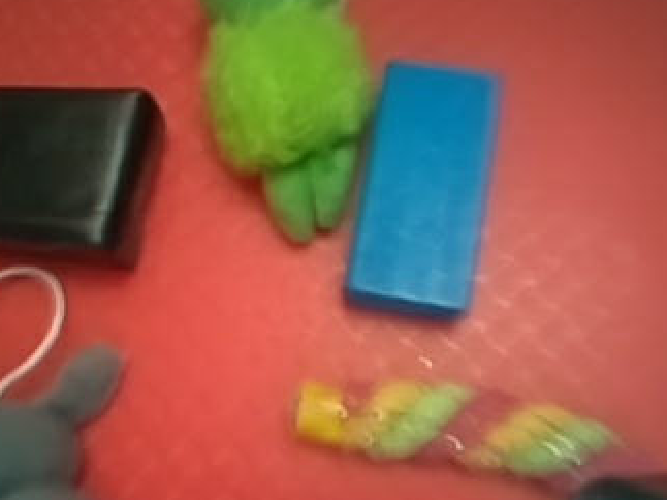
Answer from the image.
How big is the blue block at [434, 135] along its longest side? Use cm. around 6.0 centimetres
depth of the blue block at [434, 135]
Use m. around 0.161 metres
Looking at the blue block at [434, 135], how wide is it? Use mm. around 28 millimetres
